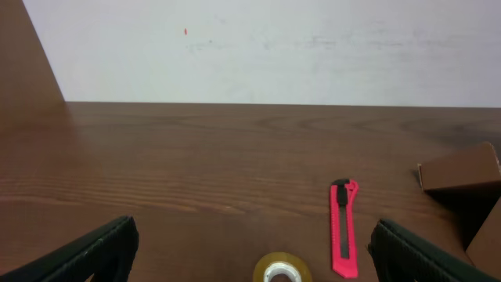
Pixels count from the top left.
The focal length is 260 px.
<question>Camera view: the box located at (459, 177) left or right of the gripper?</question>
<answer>Right</answer>
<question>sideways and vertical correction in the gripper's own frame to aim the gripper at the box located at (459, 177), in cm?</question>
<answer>Right 23.2 centimetres and down 8.7 centimetres</answer>
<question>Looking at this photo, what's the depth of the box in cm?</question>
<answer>About 28.0 centimetres</answer>
